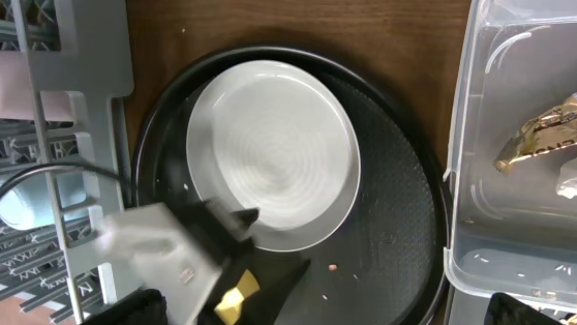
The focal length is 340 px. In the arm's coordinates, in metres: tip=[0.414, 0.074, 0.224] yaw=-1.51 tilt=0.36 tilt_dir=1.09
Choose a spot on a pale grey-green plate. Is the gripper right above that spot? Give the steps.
Pale grey-green plate: pixel (271, 145)
Where the gripper would land: (402, 165)
Offset right in the image ≈ -0.132 m
Offset up in the image ≈ 0.012 m
Image right, in the arm's axes = (cos(yaw), sin(yaw)) = (cos(-1.51), sin(-1.51)) = (0.061, -0.998)
Image up, in the arm's axes = (-sin(yaw), cos(yaw)) = (0.998, 0.061)
Move = offset right · image right + offset up · image up = -0.132 · (0.061, -0.998) + 0.012 · (0.998, 0.061) = (0.004, 0.132) m
New position = tip + move = (0.414, 0.074) + (0.004, 0.132) = (0.418, 0.206) m
Distance to move = √(0.004² + 0.132²) = 0.132 m
Lined up (within 0.02 m)? 0.132 ≥ 0.02, so no
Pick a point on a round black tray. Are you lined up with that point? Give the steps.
Round black tray: pixel (394, 258)
Where the gripper would land: (402, 165)
Offset right in the image ≈ -0.002 m
Offset up in the image ≈ -0.094 m
Image right, in the arm's axes = (cos(yaw), sin(yaw)) = (cos(-1.51), sin(-1.51)) = (0.061, -0.998)
Image up, in the arm's axes = (-sin(yaw), cos(yaw)) = (0.998, 0.061)
Move = offset right · image right + offset up · image up = -0.002 · (0.061, -0.998) + (-0.094) · (0.998, 0.061) = (-0.094, -0.004) m
New position = tip + move = (0.414, 0.074) + (-0.094, -0.004) = (0.320, 0.070) m
Distance to move = √((-0.094)² + (-0.004)²) = 0.094 m
Lined up (within 0.02 m)? 0.094 ≥ 0.02, so no
